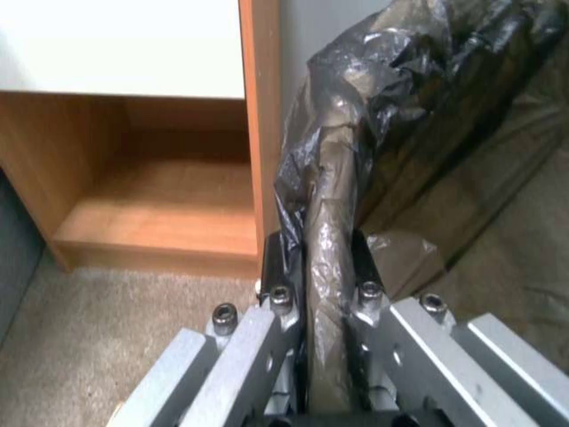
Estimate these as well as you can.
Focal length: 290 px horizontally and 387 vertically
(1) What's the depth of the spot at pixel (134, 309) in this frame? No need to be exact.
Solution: 490mm
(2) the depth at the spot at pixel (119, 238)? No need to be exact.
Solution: 495mm
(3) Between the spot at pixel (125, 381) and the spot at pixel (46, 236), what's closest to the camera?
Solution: the spot at pixel (125, 381)
